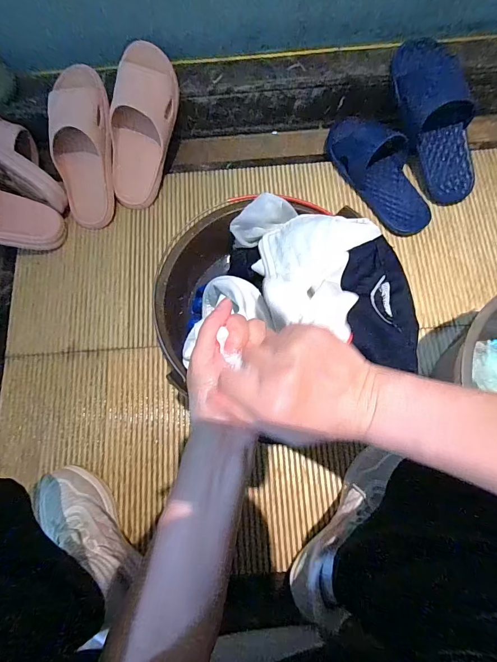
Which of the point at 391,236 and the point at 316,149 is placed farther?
the point at 316,149

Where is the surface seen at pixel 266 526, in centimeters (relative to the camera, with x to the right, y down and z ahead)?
(2.7, 29.2, 50.9)

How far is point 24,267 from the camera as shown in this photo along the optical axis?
0.62m

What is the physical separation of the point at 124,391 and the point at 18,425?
0.17 m

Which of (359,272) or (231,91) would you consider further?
(231,91)

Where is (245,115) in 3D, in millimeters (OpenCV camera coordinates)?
(-5, -412, 649)

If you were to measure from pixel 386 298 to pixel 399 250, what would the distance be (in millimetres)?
310

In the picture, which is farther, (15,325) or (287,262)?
(15,325)

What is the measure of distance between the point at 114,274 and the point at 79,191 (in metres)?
0.17

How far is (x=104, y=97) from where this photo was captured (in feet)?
1.90

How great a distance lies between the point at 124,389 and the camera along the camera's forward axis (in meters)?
0.57

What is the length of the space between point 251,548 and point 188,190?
62.7cm

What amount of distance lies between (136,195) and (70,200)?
0.381ft

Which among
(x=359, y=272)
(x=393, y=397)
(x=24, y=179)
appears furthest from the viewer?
(x=24, y=179)

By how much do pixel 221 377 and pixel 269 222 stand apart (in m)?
0.26

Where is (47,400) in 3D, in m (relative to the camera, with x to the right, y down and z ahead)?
(-0.330, 0.114, 0.559)

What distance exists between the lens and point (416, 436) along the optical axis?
0.681 feet

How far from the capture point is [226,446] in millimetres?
256

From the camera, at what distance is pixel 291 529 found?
50.6cm

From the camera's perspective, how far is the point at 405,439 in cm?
21.2

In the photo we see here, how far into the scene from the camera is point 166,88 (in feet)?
1.86

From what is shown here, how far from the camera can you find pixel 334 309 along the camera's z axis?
0.29 meters

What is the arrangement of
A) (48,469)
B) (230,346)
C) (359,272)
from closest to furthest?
1. (230,346)
2. (359,272)
3. (48,469)
